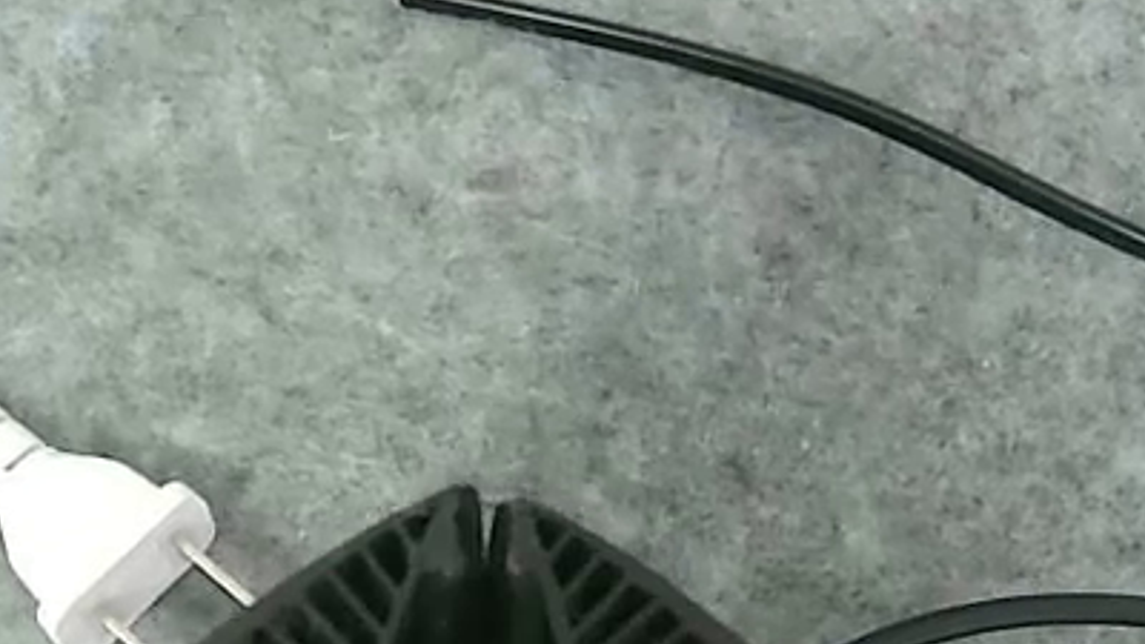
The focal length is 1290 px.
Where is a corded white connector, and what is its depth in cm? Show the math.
Pixel: (101, 539)
Edge pixels: (8, 563), (148, 478)
Apparent size = sqrt((148 - 8)**2 + (563 - 478)**2) = 164 px
Physical size ~ 2.0 cm
Distance = focal length * physical size / apparent size = 1290 * 2.0 / 164 = 15.7 cm
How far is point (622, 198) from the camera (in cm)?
19.7
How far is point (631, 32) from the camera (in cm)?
20.3
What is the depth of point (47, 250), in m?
0.189
